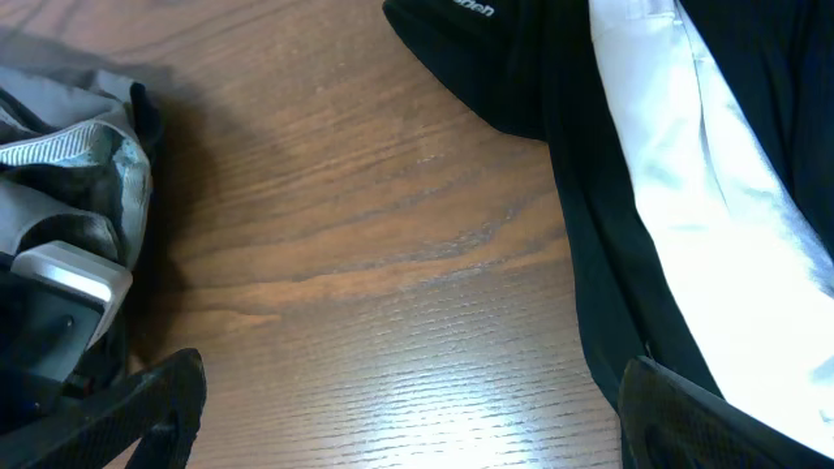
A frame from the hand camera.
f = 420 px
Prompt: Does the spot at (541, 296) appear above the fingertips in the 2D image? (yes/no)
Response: Yes

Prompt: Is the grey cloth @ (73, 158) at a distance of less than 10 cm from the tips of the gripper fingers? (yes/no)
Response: No

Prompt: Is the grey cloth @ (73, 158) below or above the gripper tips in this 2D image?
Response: Above

